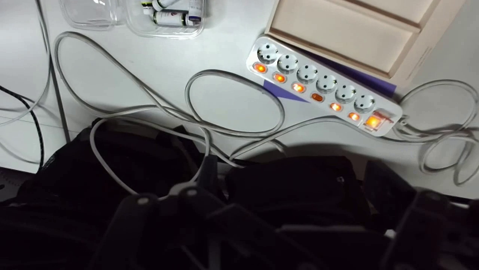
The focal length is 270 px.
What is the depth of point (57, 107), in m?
0.680
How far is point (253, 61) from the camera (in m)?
0.518
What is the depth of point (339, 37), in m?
0.510
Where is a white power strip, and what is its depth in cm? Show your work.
Pixel: (343, 98)
Opposite edges: (251, 50), (393, 126)
Apparent size = √((393 - 251)² + (126 - 50)²) = 161 px
Real size ≈ 31.3 cm
Depth = focal length × real size / apparent size = 270 × 31.3 / 161 = 52.5 cm
